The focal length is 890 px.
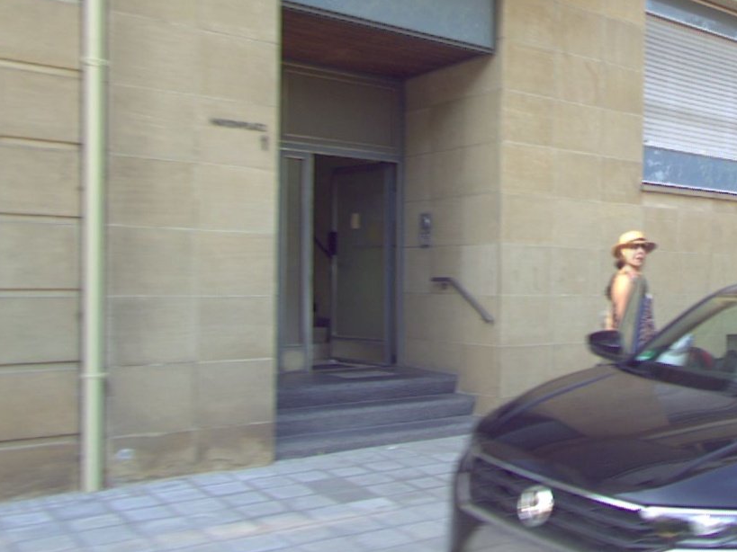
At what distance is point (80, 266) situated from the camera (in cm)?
625

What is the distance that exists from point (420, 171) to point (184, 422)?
3725 millimetres

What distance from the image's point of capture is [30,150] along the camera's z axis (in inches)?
237

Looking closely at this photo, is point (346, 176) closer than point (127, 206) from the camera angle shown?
No

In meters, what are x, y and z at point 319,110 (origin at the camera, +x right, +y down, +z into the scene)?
(-0.43, -1.55, 8.90)

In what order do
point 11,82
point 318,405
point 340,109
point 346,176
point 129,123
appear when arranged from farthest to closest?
point 346,176 > point 340,109 > point 318,405 > point 129,123 > point 11,82

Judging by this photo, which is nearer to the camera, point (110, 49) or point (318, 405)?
point (110, 49)

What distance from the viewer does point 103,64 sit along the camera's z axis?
6.28 m

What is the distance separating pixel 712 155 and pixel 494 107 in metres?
3.26

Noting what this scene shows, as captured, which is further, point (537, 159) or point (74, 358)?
point (537, 159)

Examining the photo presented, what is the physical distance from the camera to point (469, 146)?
8423mm

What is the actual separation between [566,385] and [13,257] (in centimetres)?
375

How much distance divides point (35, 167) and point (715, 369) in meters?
4.38

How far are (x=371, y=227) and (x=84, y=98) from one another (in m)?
3.99

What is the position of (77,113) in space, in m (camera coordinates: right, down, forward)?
(-1.82, -1.00, 6.17)

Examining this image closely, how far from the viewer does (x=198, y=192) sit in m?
6.62

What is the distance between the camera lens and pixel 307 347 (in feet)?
28.9

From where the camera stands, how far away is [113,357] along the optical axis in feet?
20.6

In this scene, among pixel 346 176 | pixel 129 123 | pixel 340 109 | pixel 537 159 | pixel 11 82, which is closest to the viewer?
pixel 11 82

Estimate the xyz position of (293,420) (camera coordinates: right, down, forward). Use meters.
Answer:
(-0.57, 1.11, 7.35)

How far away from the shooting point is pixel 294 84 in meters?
8.73

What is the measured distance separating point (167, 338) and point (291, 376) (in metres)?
1.92

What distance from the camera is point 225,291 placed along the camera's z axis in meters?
6.72
